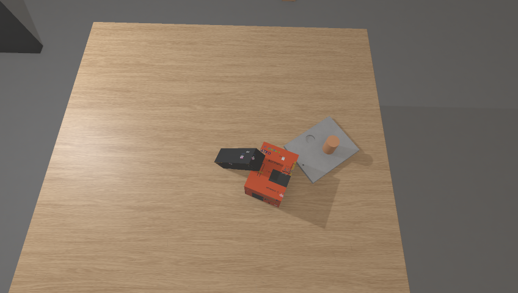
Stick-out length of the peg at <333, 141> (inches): 2 inches
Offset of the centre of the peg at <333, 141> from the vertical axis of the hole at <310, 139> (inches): 2 inches
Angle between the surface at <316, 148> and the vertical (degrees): 90 deg
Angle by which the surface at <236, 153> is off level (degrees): 44 deg
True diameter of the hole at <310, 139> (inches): 1 inch
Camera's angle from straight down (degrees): 23 deg
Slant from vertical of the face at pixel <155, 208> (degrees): 90 deg
